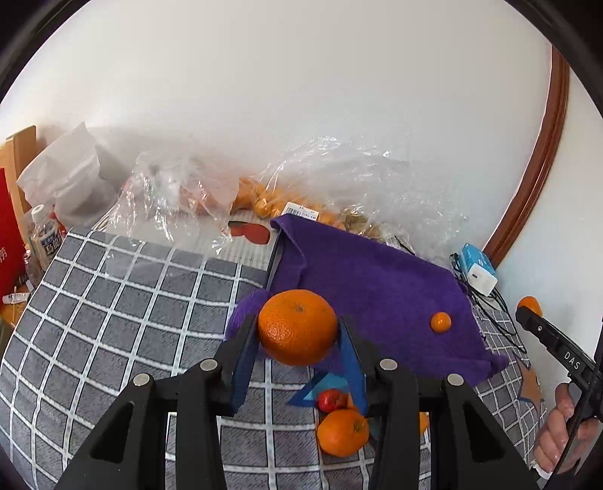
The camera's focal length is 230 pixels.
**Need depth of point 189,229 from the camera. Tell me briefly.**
I'd estimate 26.6cm.

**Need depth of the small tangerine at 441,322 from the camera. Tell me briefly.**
I'd estimate 27.7cm.

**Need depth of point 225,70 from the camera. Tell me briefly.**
I'd estimate 30.5cm.

